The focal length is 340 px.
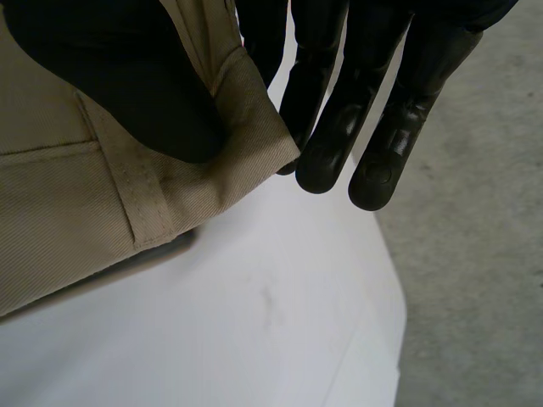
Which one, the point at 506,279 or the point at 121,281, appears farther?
the point at 506,279

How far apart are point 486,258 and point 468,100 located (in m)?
0.254

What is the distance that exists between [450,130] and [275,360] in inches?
17.61

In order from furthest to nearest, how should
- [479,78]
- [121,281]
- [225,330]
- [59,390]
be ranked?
[479,78], [225,330], [121,281], [59,390]

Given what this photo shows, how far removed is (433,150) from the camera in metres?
0.533

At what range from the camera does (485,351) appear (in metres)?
0.580

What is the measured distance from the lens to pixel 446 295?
585mm

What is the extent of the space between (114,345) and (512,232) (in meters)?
0.576

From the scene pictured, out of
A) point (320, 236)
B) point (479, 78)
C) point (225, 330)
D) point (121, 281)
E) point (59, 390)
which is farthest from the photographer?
point (479, 78)

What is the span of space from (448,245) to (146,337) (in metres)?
0.536

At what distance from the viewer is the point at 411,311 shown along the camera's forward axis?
622mm

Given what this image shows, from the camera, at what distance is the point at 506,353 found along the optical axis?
0.565m

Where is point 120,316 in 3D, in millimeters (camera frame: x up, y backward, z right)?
(-57, -163, -73)

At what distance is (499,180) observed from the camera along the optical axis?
19.81 inches

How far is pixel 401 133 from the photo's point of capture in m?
0.119

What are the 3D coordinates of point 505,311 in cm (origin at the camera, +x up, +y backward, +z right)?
(-18.4, -54.8, 39.2)

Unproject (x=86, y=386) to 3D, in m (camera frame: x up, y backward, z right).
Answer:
(-0.080, -0.142, -0.078)

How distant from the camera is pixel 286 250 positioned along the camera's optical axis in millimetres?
307

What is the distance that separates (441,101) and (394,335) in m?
0.362

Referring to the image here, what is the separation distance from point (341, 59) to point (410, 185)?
0.796ft

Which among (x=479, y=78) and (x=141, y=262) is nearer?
(x=141, y=262)

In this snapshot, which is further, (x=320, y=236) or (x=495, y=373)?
(x=495, y=373)

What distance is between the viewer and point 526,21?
1.449ft
